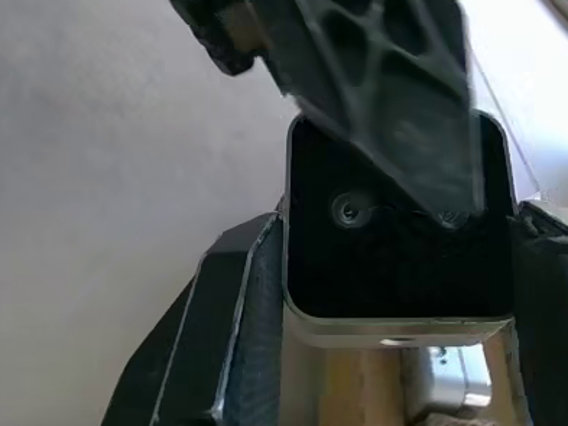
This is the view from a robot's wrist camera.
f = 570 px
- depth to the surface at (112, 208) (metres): 0.23
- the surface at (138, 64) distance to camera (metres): 0.28
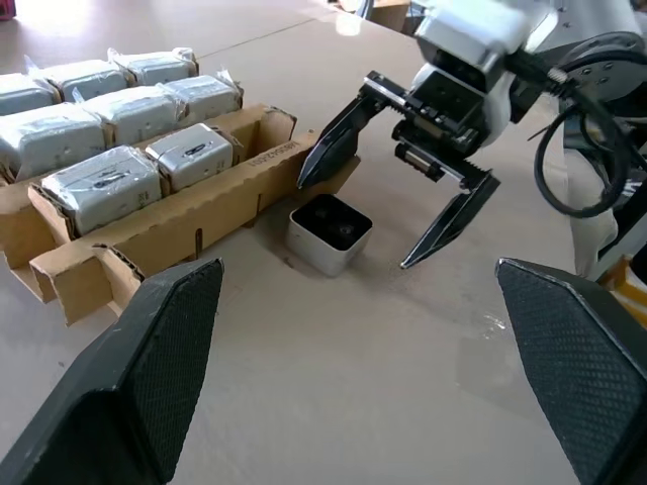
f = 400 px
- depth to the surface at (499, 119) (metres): 0.22
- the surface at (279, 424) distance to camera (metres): 0.17
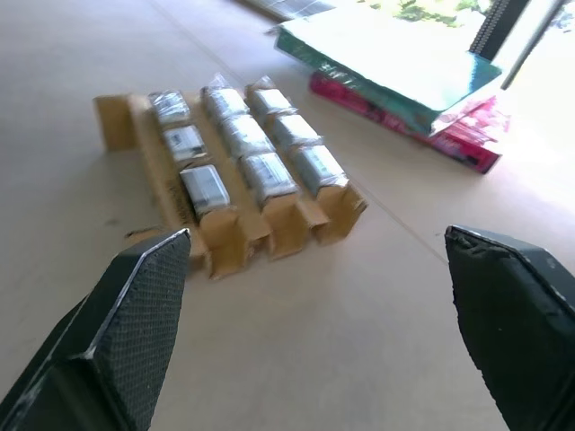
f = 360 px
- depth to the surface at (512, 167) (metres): 0.40
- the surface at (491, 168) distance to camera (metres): 0.38
